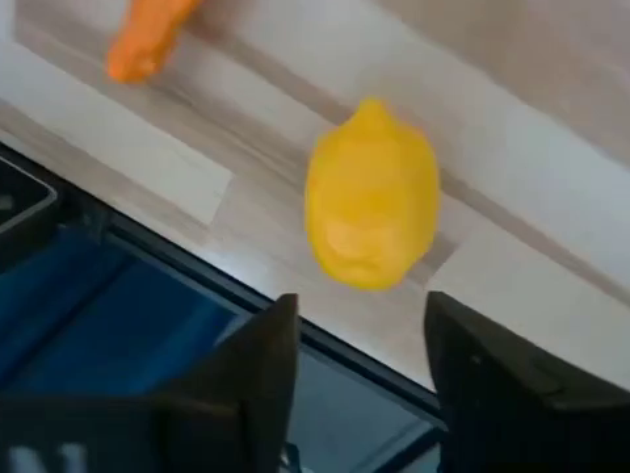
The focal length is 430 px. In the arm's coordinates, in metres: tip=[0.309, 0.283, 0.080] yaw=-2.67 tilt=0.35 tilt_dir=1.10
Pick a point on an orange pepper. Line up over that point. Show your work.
Orange pepper: pixel (162, 21)
Where the gripper would land: (384, 247)
Offset right in the picture ≈ -0.084 m
Offset up in the picture ≈ 0.060 m
Picture right, in the arm's axes = (cos(yaw), sin(yaw)) = (cos(-2.67), sin(-2.67)) = (-0.891, -0.454)
Picture up, in the arm's axes = (-sin(yaw), cos(yaw)) = (0.454, -0.891)
Move = offset right × picture right + offset up × picture up = -0.084 × (-0.891, -0.454) + 0.060 × (0.454, -0.891) = (0.102, -0.015) m
New position = tip + move = (0.309, 0.283) + (0.102, -0.015) = (0.411, 0.268) m
Length of the move = √(0.102² + (-0.015)²) = 0.103 m
Already lined up (within 0.02 m)? 0.103 ≥ 0.02, so no
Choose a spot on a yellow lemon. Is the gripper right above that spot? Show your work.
Yellow lemon: pixel (372, 181)
Where the gripper would land: (384, 247)
Offset right in the picture ≈ -0.007 m
Offset up in the picture ≈ 0.018 m
Picture right, in the arm's axes = (cos(yaw), sin(yaw)) = (cos(-2.67), sin(-2.67)) = (-0.891, -0.454)
Picture up, in the arm's axes = (-sin(yaw), cos(yaw)) = (0.454, -0.891)
Move = offset right × picture right + offset up × picture up = -0.007 × (-0.891, -0.454) + 0.018 × (0.454, -0.891) = (0.014, -0.013) m
New position = tip + move = (0.309, 0.283) + (0.014, -0.013) = (0.323, 0.270) m
Length of the move = √(0.014² + (-0.013)²) = 0.019 m
Lined up (within 0.02 m)? 0.019 < 0.02, so yes
